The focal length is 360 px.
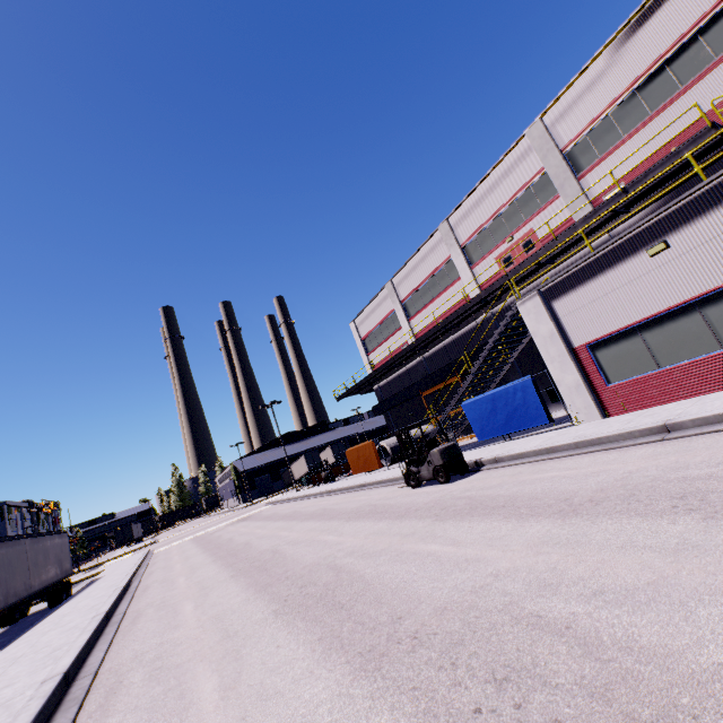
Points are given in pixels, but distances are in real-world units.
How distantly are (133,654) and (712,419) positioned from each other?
39.2ft

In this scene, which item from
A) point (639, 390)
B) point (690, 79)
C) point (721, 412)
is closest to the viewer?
point (721, 412)

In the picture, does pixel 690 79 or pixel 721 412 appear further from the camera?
pixel 690 79

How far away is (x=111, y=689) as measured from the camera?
213 inches

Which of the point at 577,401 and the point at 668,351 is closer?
the point at 668,351

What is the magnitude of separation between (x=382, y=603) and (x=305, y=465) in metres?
56.6

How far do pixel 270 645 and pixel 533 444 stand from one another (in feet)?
31.9

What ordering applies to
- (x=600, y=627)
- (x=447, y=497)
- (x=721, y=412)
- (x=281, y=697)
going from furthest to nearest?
(x=447, y=497) → (x=721, y=412) → (x=281, y=697) → (x=600, y=627)

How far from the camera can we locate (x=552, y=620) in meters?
3.27

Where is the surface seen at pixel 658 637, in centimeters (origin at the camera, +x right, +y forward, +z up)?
(218, 266, -203)

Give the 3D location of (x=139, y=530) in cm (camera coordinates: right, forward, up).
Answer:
(-4433, 7219, -3373)

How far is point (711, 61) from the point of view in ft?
46.5

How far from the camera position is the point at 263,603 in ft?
22.1

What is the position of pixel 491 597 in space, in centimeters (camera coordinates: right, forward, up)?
(146, 405, -264)

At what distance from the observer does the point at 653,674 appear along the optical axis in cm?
237

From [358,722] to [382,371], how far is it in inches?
1209

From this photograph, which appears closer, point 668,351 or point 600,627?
point 600,627

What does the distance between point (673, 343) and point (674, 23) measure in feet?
47.6

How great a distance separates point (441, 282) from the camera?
28.1 m

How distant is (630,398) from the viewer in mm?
11422

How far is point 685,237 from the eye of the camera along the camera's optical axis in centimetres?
966

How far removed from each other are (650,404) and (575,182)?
43.3 ft

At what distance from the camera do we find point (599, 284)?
11586 millimetres
